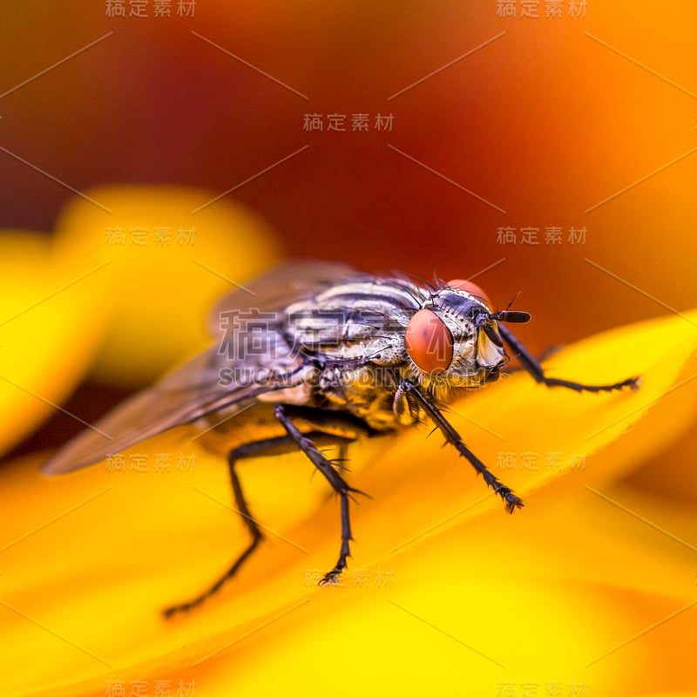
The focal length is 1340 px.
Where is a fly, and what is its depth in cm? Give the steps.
Pixel: (321, 379)
Edges: (47, 462), (635, 379)
Size in the image = sqrt((635 - 47)**2 + (462 - 379)**2) = 594 px
Physical size ~ 1.3 cm
Distance = focal length * physical size / size in the image = 1340 * 1.3 / 594 = 2.9 cm
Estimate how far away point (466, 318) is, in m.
0.03
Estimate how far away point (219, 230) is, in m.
0.03
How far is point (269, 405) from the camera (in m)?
0.03
